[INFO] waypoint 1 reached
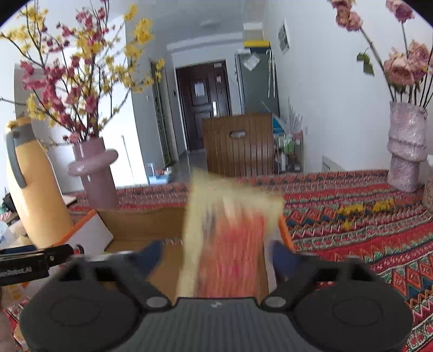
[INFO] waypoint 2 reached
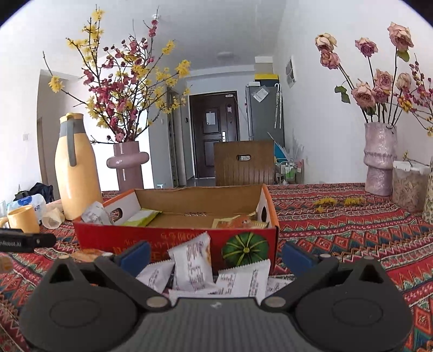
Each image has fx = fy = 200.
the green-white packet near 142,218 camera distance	41 cm.
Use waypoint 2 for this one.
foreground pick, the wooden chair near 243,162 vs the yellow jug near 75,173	The yellow jug.
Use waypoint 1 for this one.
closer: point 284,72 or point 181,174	Point 284,72.
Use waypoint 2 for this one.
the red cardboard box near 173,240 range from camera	24 cm.
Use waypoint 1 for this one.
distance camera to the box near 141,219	33 cm.
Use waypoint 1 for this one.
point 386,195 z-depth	37 cm.
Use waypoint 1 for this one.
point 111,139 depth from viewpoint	256 cm.
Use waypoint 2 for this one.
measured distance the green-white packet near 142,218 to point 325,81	144 cm.
